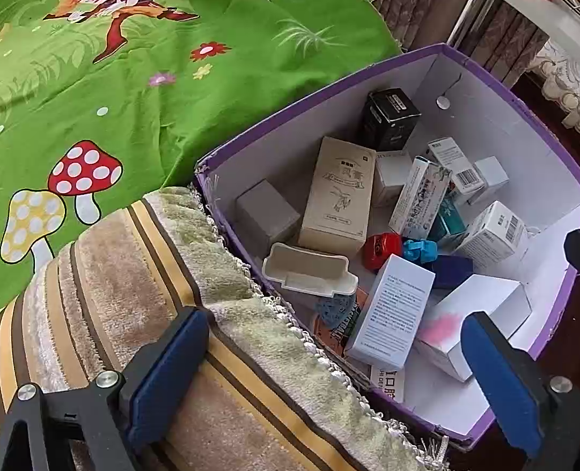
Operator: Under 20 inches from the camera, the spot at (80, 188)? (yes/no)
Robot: Yes.
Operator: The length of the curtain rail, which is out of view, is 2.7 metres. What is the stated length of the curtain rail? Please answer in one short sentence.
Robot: The curtain rail is 2.7 metres long.
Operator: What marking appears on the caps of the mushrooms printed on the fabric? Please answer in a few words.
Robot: Pale polka dots
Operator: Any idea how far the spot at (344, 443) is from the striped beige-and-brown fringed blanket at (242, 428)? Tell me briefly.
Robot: Roughly 1.4 inches in a straight line.
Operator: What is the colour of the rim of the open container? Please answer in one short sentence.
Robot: The rim of the container is purple.
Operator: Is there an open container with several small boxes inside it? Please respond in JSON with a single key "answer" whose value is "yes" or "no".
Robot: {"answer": "yes"}
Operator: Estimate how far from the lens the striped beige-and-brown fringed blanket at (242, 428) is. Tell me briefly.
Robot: It's 3.5 inches away.
